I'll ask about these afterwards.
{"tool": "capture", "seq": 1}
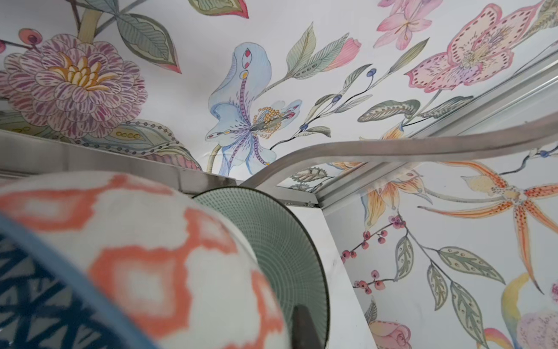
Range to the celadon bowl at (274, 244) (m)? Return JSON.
{"result_m": 0.150}
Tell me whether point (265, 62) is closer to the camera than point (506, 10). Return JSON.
{"result": true}
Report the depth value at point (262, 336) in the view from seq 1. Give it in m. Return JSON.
{"result_m": 0.066}
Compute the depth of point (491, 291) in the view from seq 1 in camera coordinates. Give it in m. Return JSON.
{"result_m": 0.451}
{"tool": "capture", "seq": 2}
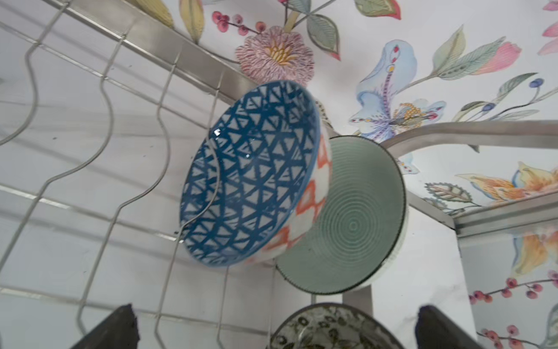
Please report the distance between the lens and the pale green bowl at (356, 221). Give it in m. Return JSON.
{"result_m": 0.206}
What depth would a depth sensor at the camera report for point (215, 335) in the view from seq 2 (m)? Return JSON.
{"result_m": 0.215}
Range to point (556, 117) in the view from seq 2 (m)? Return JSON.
{"result_m": 0.346}
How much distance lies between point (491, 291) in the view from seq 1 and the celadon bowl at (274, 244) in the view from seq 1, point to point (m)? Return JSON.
{"result_m": 0.463}
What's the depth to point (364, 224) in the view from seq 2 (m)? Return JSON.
{"result_m": 0.200}
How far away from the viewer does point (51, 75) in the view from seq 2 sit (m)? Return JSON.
{"result_m": 0.200}
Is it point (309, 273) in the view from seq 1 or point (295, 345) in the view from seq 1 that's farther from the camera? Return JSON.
{"result": "point (309, 273) in the view from seq 1"}
